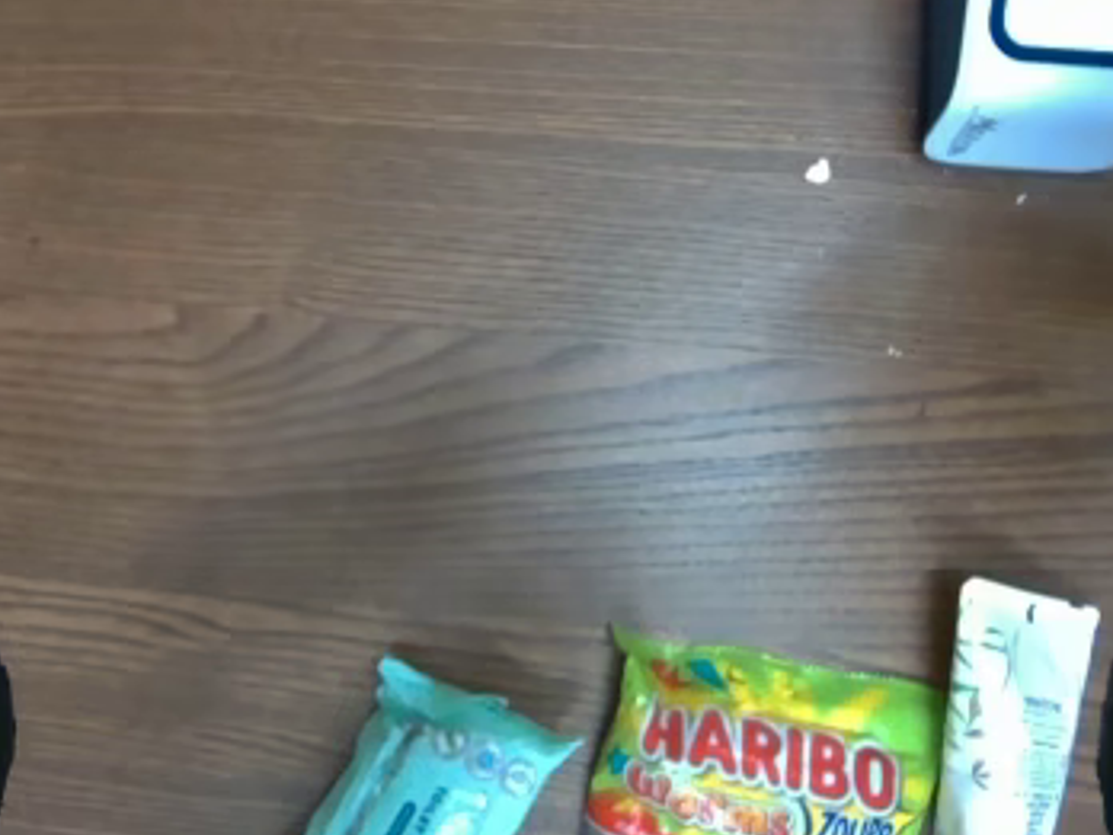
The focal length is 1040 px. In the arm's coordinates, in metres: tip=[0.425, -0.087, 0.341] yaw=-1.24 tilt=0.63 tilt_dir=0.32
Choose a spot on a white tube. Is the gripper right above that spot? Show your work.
White tube: at (1025, 631)
Going straight down, the gripper lands at: (527, 555)
Offset right in the image ≈ 0.194 m
Offset up in the image ≈ -0.026 m
Image right, in the arm's axes = (cos(yaw), sin(yaw)) = (cos(-1.24), sin(-1.24)) = (0.325, -0.946)
Image up, in the arm's axes = (-sin(yaw), cos(yaw)) = (0.946, 0.325)
Move = offset right × image right + offset up × image up = 0.194 × (0.325, -0.946) + (-0.026) × (0.946, 0.325) = (0.038, -0.192) m
Goal = tip + move = (0.425, -0.087) + (0.038, -0.192) = (0.463, -0.279) m
Distance to move = √(0.038² + (-0.192)²) = 0.196 m
Lined up (within 0.02 m)? 0.196 ≥ 0.02, so no
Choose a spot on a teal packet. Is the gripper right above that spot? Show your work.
Teal packet: at (455, 759)
Going straight down, the gripper lands at: (527, 555)
Offset right in the image ≈ -0.026 m
Offset up in the image ≈ -0.075 m
Image right, in the arm's axes = (cos(yaw), sin(yaw)) = (cos(-1.24), sin(-1.24)) = (0.325, -0.946)
Image up, in the arm's axes = (-sin(yaw), cos(yaw)) = (0.946, 0.325)
Move = offset right × image right + offset up × image up = -0.026 × (0.325, -0.946) + (-0.075) × (0.946, 0.325) = (-0.079, 0.000) m
Goal = tip + move = (0.425, -0.087) + (-0.079, 0.000) = (0.346, -0.087) m
Distance to move = √((-0.079)² + 0.000²) = 0.079 m
Lined up (within 0.02 m)? 0.079 ≥ 0.02, so no
